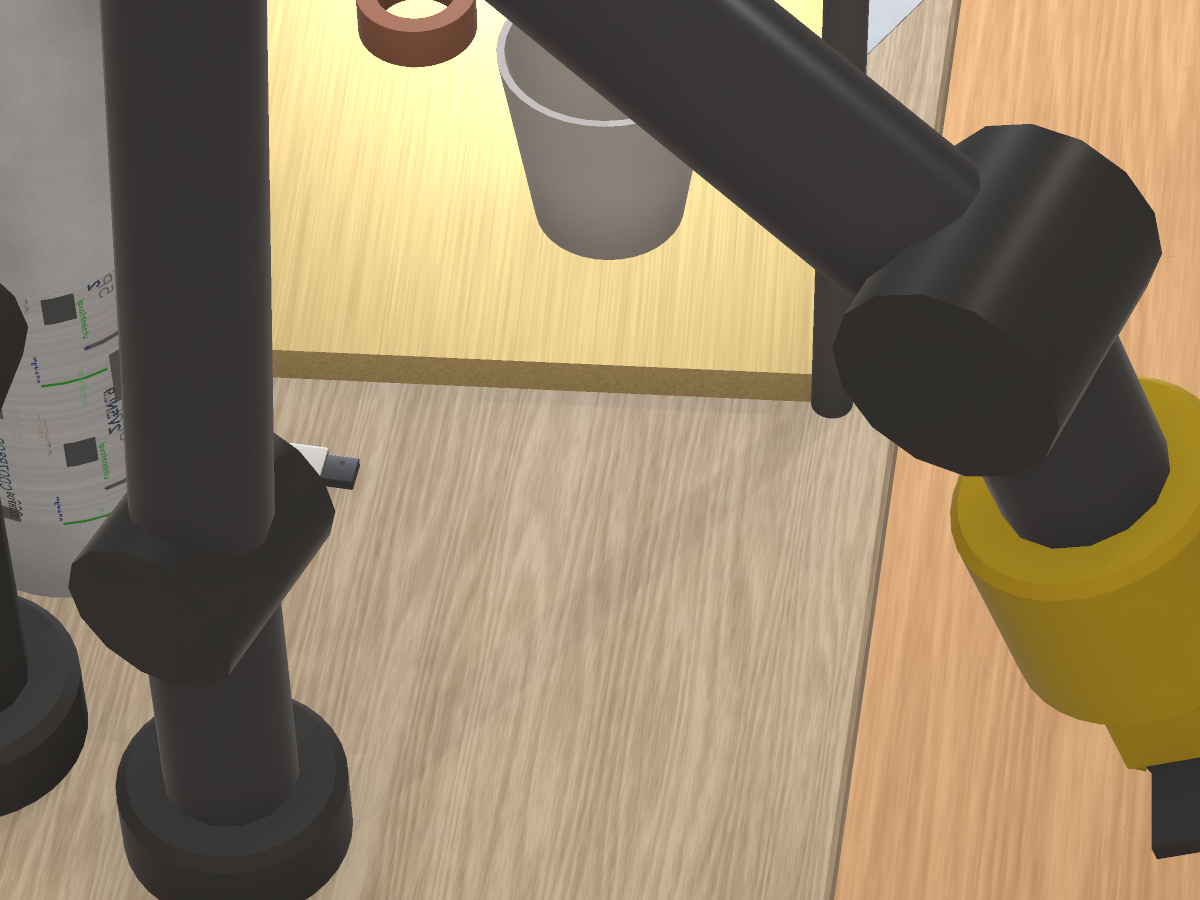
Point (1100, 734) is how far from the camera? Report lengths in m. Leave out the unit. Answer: 2.52
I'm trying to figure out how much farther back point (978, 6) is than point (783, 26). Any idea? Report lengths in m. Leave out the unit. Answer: 1.84
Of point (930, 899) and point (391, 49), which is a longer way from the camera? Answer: point (930, 899)
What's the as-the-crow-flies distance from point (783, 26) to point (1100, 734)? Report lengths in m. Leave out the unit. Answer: 1.48
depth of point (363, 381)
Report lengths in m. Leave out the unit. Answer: 1.65
